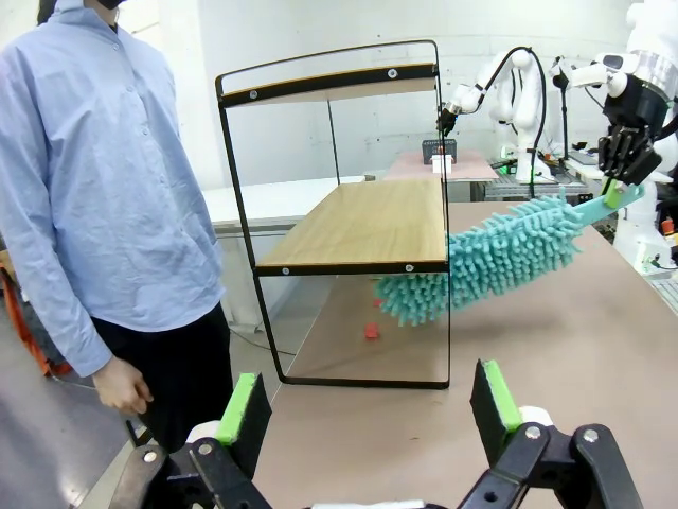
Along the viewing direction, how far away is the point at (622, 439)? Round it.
29 cm
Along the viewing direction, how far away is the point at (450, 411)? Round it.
38 cm
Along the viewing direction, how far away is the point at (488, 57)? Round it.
277 cm
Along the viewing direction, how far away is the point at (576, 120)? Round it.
280 cm
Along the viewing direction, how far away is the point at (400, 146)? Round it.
338 cm
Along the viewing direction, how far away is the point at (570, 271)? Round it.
61 cm
